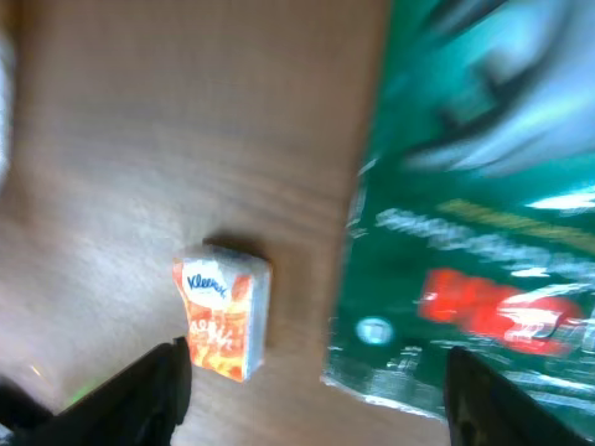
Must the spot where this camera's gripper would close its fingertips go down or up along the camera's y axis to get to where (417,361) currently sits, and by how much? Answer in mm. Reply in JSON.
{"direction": "down", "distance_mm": 38}

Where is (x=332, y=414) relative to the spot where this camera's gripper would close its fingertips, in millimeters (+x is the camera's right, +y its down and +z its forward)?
(21, 92, 170)

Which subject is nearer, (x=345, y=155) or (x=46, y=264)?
(x=345, y=155)

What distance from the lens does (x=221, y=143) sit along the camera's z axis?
229 mm

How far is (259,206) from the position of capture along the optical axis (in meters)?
0.232

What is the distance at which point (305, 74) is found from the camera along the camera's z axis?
0.638 feet

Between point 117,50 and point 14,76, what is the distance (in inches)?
3.69

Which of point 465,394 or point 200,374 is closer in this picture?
point 465,394

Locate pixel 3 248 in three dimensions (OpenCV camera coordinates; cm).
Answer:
(-26.7, 2.3, 36.9)

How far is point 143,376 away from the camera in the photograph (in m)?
0.077

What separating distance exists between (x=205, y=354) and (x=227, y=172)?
0.115 m

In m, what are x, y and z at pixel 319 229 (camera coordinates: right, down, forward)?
(0.012, 0.004, 0.221)

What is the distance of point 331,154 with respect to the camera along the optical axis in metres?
0.203

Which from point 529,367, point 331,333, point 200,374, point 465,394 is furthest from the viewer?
point 200,374

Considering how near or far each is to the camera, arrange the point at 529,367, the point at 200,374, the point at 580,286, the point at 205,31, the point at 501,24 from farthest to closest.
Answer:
the point at 200,374 → the point at 205,31 → the point at 529,367 → the point at 580,286 → the point at 501,24

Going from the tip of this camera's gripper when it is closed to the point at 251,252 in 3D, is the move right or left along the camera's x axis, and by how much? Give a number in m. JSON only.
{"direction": "left", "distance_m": 0.030}

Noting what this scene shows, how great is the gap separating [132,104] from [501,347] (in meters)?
0.245

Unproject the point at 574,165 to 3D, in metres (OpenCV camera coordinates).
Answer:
(0.105, -0.022, 0.149)

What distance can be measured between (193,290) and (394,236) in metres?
0.124

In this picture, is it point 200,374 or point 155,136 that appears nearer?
point 155,136

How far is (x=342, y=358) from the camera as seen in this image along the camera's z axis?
23.8 centimetres

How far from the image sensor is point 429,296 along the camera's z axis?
0.640 ft

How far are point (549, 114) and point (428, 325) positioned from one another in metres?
0.111

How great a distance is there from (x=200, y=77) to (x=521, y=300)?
0.196 m

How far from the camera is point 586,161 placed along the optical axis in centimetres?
14.7

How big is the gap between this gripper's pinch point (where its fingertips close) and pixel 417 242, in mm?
111

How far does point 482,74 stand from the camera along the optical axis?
15.2 centimetres
